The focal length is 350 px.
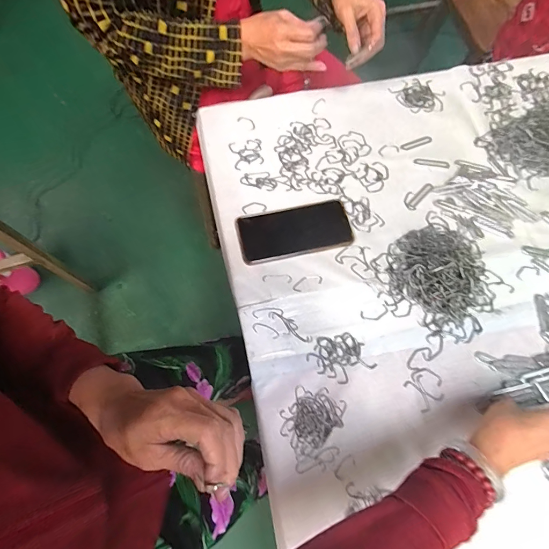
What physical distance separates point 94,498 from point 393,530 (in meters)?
0.243

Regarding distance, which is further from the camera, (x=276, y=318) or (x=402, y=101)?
(x=402, y=101)

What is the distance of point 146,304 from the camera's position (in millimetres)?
1327

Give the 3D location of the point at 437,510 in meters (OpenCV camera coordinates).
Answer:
(0.147, 0.213, 0.309)

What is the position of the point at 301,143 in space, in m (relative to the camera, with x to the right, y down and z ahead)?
(0.046, -0.222, 0.591)

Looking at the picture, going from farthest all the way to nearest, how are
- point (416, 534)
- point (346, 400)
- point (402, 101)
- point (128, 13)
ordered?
1. point (402, 101)
2. point (128, 13)
3. point (346, 400)
4. point (416, 534)

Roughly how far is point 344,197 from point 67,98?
1.767m

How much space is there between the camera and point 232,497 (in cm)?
62.6

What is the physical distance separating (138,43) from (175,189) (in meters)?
0.905

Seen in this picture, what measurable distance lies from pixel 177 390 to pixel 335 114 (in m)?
0.537

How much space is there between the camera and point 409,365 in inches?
18.37

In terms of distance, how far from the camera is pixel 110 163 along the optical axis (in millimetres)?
1506

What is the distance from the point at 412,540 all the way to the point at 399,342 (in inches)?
9.43

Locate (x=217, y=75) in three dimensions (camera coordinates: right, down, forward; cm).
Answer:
(-9.6, -33.2, 58.6)

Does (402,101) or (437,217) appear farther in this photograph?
(402,101)

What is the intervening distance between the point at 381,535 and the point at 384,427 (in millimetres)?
162

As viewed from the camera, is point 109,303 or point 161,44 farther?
point 109,303

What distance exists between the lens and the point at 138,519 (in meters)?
0.365

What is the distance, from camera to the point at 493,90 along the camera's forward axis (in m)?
0.652

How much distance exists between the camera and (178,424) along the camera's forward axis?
23.8 centimetres

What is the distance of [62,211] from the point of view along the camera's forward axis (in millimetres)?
1455

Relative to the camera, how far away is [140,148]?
1.490 m

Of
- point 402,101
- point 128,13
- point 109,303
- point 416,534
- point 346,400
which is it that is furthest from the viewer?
point 109,303
